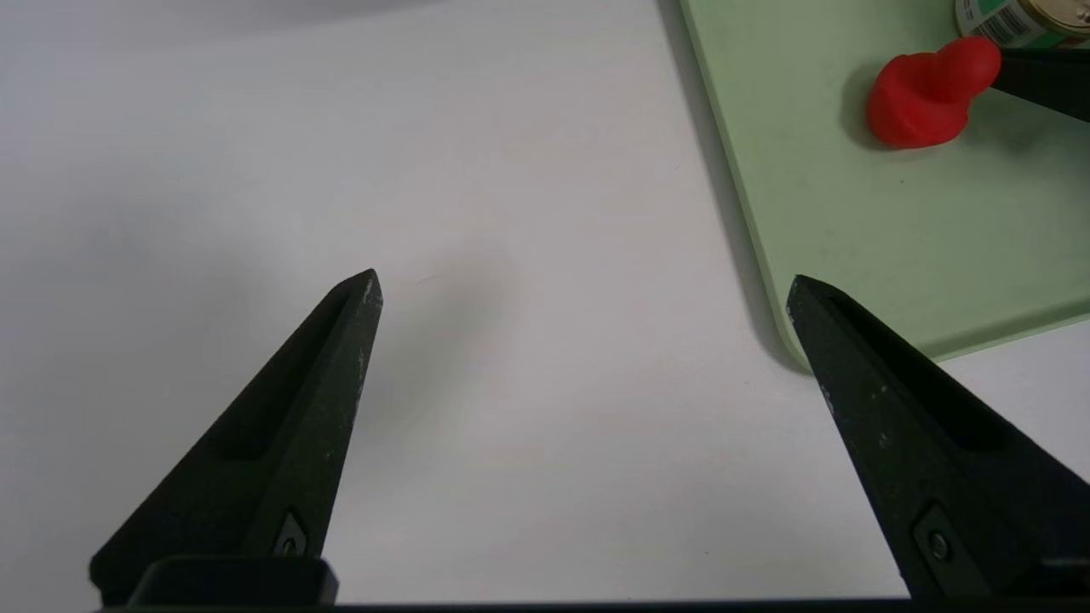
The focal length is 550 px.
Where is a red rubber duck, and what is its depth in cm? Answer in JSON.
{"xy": [929, 83], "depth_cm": 24.4}
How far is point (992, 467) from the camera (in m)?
0.070
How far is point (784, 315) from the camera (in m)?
0.248
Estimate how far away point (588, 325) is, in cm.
24.6
